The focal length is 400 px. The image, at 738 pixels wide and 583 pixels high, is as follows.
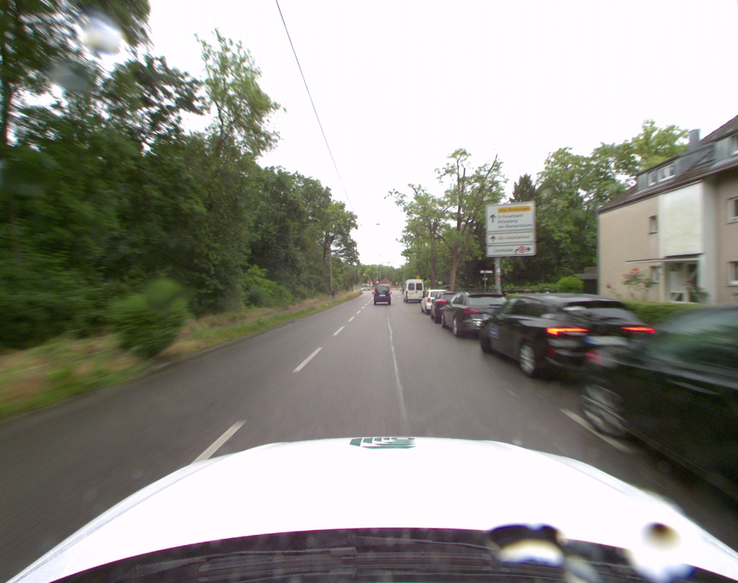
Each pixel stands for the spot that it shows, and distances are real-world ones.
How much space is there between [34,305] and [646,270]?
27373 mm

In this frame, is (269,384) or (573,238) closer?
(269,384)

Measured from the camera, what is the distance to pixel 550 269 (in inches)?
1455

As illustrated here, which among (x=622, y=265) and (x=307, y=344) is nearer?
(x=307, y=344)

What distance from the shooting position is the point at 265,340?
1270 centimetres

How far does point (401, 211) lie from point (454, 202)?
1110cm

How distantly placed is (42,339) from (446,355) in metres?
14.3

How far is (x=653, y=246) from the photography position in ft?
67.8

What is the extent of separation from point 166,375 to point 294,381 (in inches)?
131

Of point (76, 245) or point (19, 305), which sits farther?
point (76, 245)

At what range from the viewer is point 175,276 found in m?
21.9

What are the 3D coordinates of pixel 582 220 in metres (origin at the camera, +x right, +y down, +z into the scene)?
(19.71, -6.48, 35.90)

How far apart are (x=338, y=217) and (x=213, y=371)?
69.6 metres

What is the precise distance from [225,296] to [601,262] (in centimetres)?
2446

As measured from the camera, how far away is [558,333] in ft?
19.8

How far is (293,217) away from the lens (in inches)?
1695

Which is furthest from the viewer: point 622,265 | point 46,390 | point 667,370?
point 622,265

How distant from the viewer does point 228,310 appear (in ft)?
93.9

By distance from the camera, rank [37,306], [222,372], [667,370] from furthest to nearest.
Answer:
[37,306] → [222,372] → [667,370]

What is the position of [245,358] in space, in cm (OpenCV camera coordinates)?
(-285, 153, 921)

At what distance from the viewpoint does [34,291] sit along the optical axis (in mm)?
12884

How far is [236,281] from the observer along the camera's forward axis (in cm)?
2434

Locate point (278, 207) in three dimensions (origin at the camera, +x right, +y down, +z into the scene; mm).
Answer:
(-9516, -8716, 41722)
